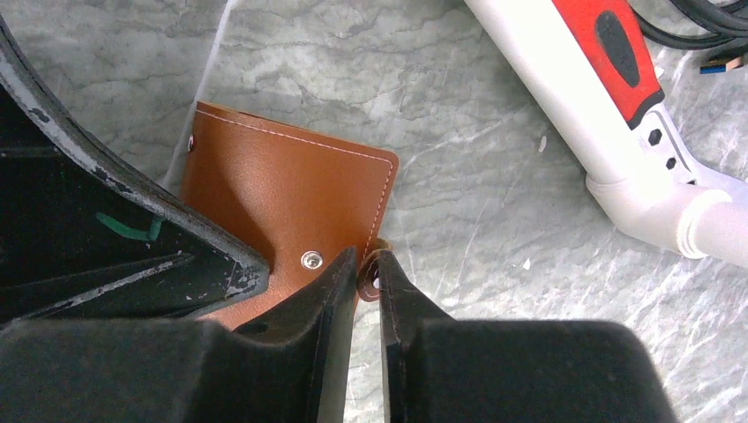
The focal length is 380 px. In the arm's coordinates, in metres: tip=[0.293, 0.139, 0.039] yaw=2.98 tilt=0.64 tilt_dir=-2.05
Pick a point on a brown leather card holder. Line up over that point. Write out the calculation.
Brown leather card holder: at (289, 185)
Going straight down, the gripper lands at: (359, 244)
Error right in the picture ≈ -0.028 m
Error up in the picture ≈ 0.027 m
Picture right, in the arm's axes = (cos(yaw), sin(yaw)) = (cos(2.98), sin(2.98)) = (-0.987, 0.161)
Picture up, in the arm's axes = (-sin(yaw), cos(yaw)) = (-0.161, -0.987)
Move = error right × picture right + error up × picture up = -0.028 × (-0.987, 0.161) + 0.027 × (-0.161, -0.987) = (0.023, -0.031) m
New position = tip + move = (0.293, 0.139) + (0.023, -0.031) = (0.316, 0.108) m
Distance to move = √(0.023² + (-0.031)²) = 0.039 m
Lined up before moving (within 0.02 m)? 0.039 ≥ 0.02, so no
